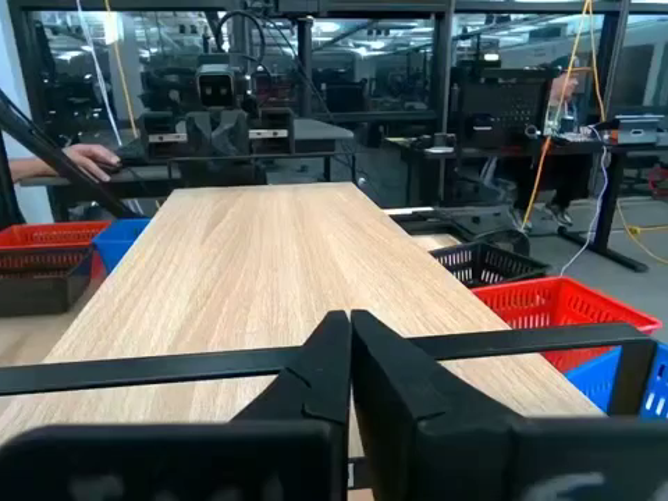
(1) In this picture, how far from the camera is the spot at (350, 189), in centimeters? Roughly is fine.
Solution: About 48 cm.
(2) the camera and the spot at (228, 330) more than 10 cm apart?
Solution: Yes.
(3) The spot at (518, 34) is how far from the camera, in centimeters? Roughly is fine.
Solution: About 375 cm.
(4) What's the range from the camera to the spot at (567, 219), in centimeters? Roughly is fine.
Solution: About 352 cm.
